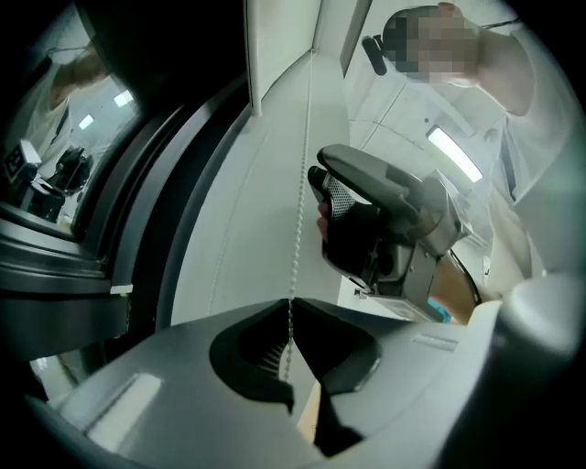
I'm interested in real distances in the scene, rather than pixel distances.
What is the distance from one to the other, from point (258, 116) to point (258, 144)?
96mm

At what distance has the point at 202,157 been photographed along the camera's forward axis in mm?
170

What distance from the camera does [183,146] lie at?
0.486ft

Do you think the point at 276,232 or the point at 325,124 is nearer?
the point at 276,232

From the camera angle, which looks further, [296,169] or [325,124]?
[325,124]

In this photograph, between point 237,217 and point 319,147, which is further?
point 319,147

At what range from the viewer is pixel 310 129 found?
25.3 centimetres

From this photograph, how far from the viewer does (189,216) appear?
0.166m

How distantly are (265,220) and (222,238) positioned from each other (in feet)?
0.221

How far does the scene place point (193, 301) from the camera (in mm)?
157

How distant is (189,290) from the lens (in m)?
0.159

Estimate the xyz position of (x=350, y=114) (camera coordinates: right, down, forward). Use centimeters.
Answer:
(68.5, -139.3, 124.3)

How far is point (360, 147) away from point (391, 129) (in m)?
0.489

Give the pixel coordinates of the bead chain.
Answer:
(300, 201)

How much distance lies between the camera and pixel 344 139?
0.838ft

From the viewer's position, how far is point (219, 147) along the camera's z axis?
184 mm

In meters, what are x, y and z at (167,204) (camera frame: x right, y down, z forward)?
(-0.168, -0.038, 0.147)

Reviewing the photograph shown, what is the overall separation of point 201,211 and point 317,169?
0.570 feet
